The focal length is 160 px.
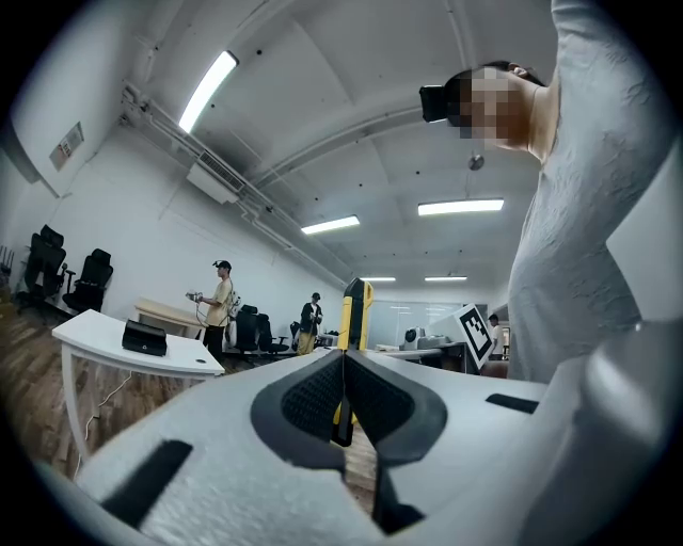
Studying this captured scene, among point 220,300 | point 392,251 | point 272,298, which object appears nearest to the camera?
point 220,300

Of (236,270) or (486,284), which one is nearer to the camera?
(236,270)

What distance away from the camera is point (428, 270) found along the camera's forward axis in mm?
5229

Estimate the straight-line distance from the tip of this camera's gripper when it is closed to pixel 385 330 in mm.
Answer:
5595

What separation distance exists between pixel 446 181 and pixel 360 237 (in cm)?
255.3

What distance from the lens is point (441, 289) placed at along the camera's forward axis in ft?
15.70

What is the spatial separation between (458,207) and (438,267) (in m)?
3.71

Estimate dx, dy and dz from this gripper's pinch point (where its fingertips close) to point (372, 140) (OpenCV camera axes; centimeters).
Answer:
(39.2, -184.5, 164.6)

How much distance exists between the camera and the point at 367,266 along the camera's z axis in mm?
6118

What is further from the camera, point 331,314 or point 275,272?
point 331,314

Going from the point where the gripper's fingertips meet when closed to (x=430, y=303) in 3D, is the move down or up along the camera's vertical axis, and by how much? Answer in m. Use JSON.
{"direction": "down", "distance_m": 0.875}

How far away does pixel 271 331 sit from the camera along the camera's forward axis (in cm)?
361.0

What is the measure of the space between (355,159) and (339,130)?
55.2 cm

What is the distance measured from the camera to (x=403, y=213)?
3.12 meters

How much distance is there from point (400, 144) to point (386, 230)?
218.3 centimetres

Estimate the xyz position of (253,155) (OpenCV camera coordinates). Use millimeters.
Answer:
(-1410, -1896, 2010)

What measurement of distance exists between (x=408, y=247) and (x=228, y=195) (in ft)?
14.17

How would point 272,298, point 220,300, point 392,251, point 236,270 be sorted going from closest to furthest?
point 220,300 < point 236,270 < point 272,298 < point 392,251

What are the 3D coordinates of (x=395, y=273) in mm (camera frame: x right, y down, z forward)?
(1992, -49, 5934)

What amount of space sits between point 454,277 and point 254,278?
490.5 cm

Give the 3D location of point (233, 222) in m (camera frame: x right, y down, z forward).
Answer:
(-2.216, -1.066, 2.816)

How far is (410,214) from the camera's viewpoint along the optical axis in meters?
3.10

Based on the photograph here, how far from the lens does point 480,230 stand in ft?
9.46

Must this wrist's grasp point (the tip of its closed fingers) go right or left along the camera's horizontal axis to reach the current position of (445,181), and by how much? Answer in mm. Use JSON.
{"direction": "right", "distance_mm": 1653}

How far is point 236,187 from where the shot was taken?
82.15 inches

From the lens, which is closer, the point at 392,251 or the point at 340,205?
the point at 340,205

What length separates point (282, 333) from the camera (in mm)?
3882
